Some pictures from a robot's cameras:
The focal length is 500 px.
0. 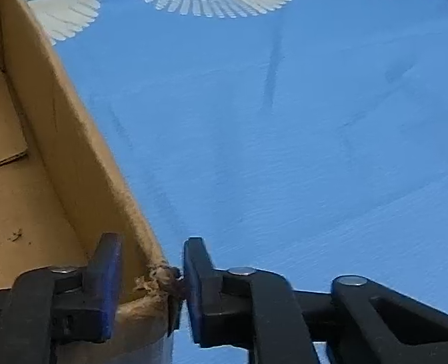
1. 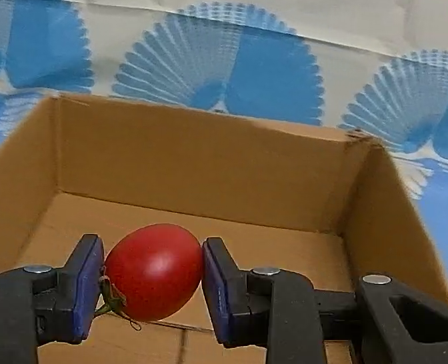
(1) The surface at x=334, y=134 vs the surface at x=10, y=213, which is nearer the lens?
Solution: It looks like the surface at x=10, y=213 is nearer.
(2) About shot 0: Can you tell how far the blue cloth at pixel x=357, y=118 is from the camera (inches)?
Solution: 18.4 inches or so.
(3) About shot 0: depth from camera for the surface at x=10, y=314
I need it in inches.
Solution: 3.2 inches or so.
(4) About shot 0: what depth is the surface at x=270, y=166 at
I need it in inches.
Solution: Its depth is about 15.9 inches.
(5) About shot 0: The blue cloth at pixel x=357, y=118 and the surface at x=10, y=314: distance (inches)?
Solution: My estimate is 16.9 inches.
